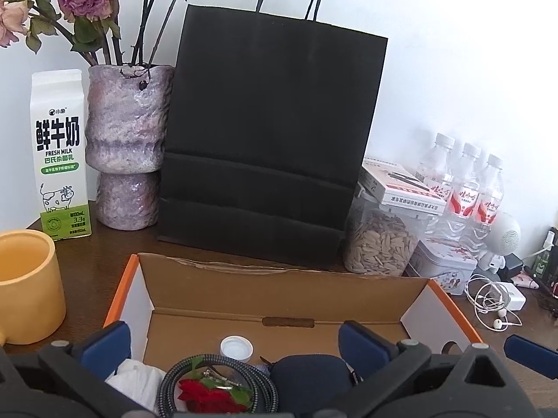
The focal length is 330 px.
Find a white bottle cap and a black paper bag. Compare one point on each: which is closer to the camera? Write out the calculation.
White bottle cap: pixel (236, 348), depth ~ 29.5 cm
Black paper bag: pixel (267, 134), depth ~ 39.3 cm
Comparison: 29.5 < 39.3
Closer to the camera: white bottle cap
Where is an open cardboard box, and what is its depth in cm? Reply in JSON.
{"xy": [281, 292], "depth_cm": 32.8}
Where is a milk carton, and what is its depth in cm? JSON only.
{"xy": [60, 156], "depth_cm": 37.1}
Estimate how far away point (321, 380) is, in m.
0.239
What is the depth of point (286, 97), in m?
0.370
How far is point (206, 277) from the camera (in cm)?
31.4
